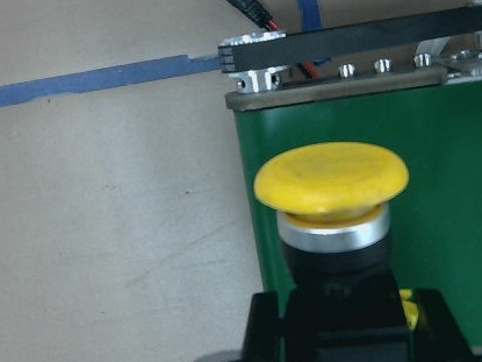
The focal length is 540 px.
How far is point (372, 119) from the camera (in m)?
0.197
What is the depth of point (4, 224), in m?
0.281
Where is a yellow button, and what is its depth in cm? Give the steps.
Pixel: (335, 181)
Opposite edges: (254, 181), (407, 181)
Size in pixels = 407 − 254 = 153 px
Real size ≈ 3.9 cm
Distance from the camera = focal length × real size ÷ size in pixels = 540 × 3.9 ÷ 153 = 13.8 cm
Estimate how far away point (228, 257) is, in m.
0.287
